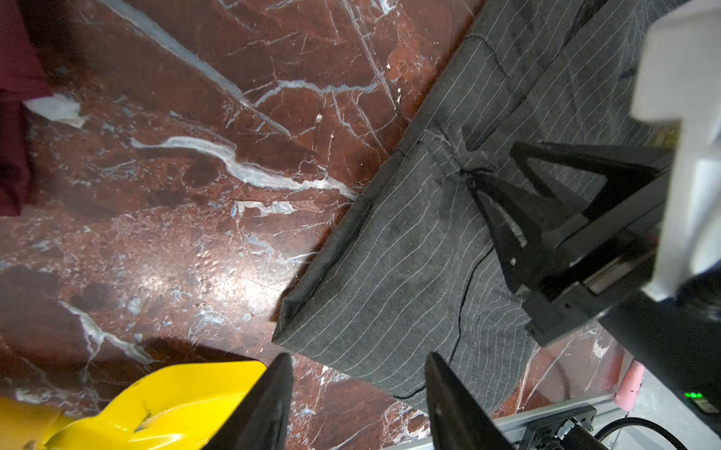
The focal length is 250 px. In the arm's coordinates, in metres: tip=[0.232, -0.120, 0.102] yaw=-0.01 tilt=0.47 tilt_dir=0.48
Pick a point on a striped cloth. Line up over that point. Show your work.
Striped cloth: pixel (401, 291)
Spot straight below the gripper: (303, 272)
Error right in the picture ≈ 0.068 m
Error up in the picture ≈ -0.019 m
Picture right, in the arm's axes = (cos(yaw), sin(yaw)) = (cos(-0.01), sin(-0.01)) = (1.000, -0.010)
Picture up, in the arm's axes = (-sin(yaw), cos(yaw)) = (0.010, 1.000)
Move = error right · picture right + error up · picture up = 0.068 · (1.000, -0.010) + (-0.019) · (0.010, 1.000) = (0.068, -0.020) m
Goal = tip + move = (0.232, -0.120) + (0.068, -0.020) = (0.300, -0.140) m
Length of the move = √(0.068² + (-0.020)²) = 0.071 m
Lined up already (within 0.02 m)? 0.071 ≥ 0.02, so no
